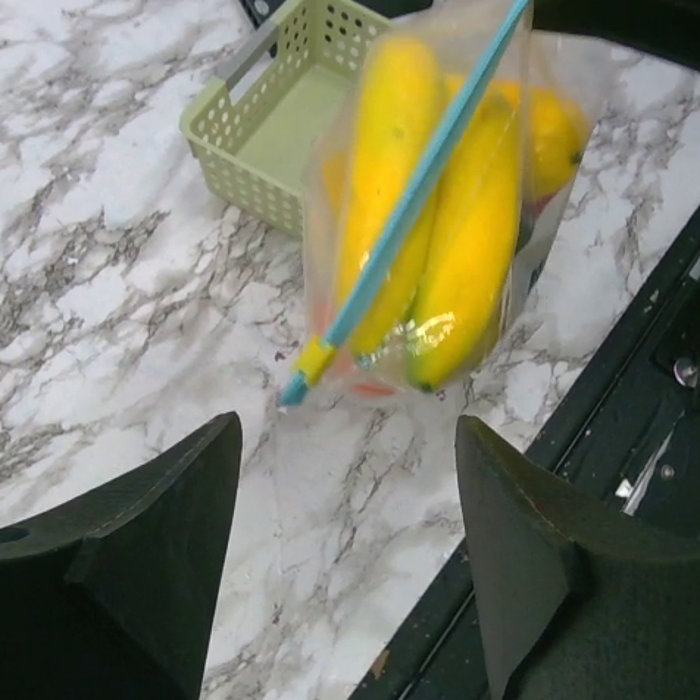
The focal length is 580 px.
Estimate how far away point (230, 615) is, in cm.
41.4
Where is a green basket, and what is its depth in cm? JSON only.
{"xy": [253, 140], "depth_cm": 55.5}
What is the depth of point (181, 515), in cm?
10.1
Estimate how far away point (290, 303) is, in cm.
50.4
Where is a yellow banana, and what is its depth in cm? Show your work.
Location: (455, 306)
Edge pixels: (439, 386), (504, 98)
Apparent span = sqrt((504 - 439)^2 + (386 - 98)^2) = 295 px
Real span: about 11.5 cm
Distance = focal length * real span / apparent span = 580 * 11.5 / 295 = 22.6 cm
